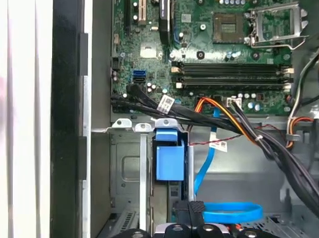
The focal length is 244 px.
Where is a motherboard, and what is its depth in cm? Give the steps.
Location: (223, 38)
Edges: (113, 42), (280, 42)
Size in pixels = 280 - 113 = 167 px
Real size: about 22.7 cm
Depth = focal length * real size / size in pixels = 244 * 22.7 / 167 = 33.2 cm
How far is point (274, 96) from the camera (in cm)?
33.5
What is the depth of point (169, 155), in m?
0.189
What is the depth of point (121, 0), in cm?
33.5
